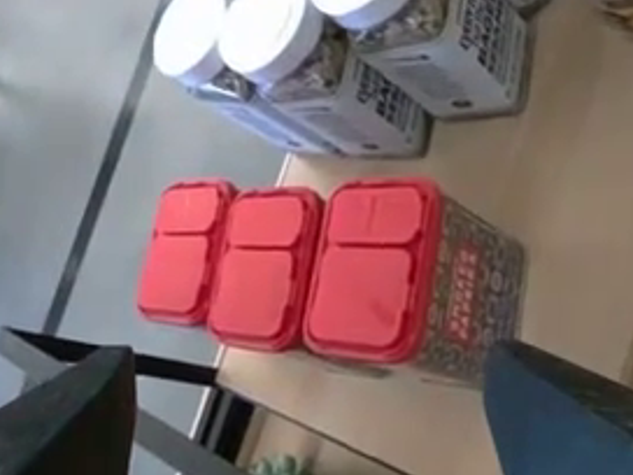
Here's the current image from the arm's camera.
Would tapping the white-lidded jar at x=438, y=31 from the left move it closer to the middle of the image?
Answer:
No.
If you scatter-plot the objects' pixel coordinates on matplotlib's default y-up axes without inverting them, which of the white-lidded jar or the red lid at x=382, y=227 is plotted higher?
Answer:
The red lid.
